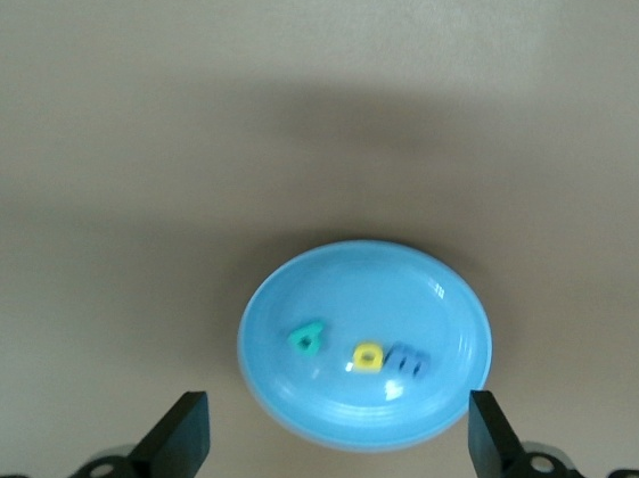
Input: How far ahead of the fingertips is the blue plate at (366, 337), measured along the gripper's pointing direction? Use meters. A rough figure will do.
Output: About 0.20 m along the axis.
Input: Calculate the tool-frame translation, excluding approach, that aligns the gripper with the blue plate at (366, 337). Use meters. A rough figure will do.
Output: Move the gripper 0.01 m to the right and 0.04 m down.
